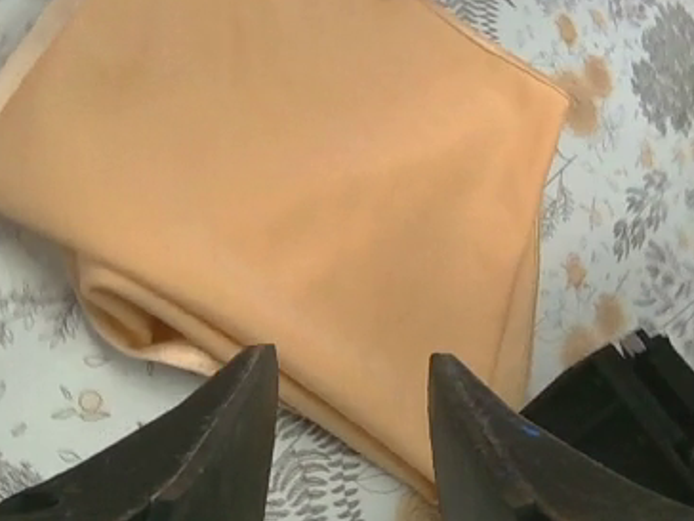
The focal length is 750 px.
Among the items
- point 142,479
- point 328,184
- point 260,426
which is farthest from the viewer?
point 328,184

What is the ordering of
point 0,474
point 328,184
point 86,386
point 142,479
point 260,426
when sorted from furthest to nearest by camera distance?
point 328,184, point 86,386, point 0,474, point 260,426, point 142,479

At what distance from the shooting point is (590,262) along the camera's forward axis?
44.8cm

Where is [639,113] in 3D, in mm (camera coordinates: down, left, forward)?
(-104, -208, 529)

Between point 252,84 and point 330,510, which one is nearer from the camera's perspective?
point 330,510

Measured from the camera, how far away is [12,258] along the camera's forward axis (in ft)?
0.831

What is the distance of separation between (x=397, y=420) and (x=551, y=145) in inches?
7.78

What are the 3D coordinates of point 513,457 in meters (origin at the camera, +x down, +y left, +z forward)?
(0.024, -0.020, 0.089)

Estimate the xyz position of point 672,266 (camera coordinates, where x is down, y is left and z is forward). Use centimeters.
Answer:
(0.4, -22.1, 50.4)

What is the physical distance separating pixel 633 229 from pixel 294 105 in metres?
0.260

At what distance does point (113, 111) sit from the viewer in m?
0.268

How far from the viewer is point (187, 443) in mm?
93

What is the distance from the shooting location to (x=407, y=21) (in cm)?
40.1

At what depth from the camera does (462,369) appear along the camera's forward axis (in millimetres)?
128

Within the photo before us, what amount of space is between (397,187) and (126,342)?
15.7cm

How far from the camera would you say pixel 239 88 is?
32.7 centimetres

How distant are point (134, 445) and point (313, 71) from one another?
285 millimetres

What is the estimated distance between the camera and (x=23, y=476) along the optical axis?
238 mm

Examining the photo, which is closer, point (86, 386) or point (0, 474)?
point (0, 474)

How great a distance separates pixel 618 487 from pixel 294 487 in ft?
0.751

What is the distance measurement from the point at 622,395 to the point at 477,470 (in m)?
0.213

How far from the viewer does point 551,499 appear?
75 millimetres

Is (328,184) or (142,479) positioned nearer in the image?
(142,479)
